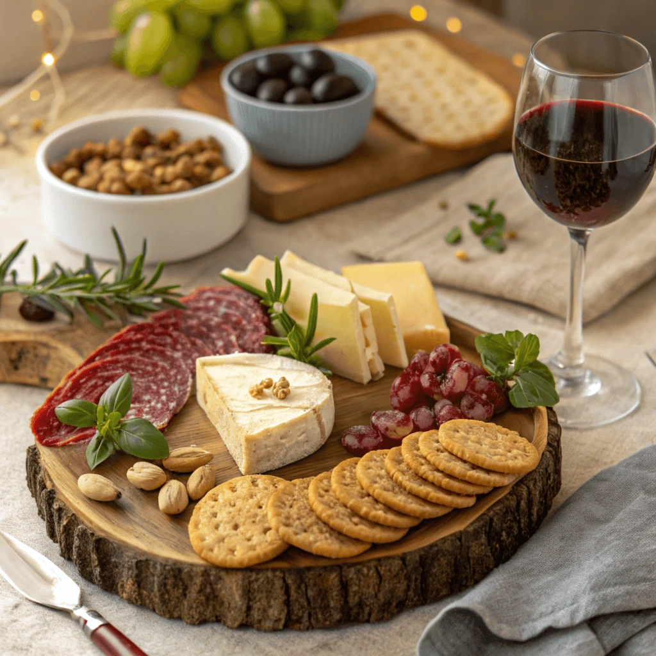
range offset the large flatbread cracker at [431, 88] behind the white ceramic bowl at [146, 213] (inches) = 7
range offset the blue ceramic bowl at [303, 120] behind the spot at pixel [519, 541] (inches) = 10
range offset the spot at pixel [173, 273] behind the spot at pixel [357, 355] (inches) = 5
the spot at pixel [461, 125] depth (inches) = 39
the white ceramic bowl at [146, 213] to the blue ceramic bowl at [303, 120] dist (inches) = 6
